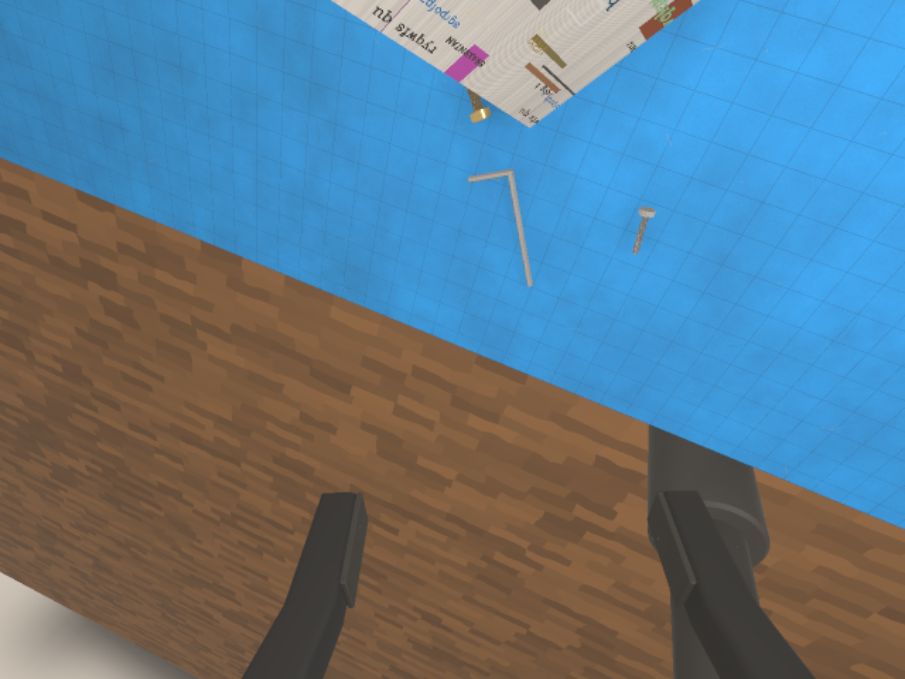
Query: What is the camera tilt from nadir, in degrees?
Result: 37°
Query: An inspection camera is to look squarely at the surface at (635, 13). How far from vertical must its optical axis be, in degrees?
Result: 60°
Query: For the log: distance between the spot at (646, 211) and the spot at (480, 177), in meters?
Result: 0.107 m
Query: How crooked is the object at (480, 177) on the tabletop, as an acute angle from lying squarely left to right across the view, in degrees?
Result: 76°
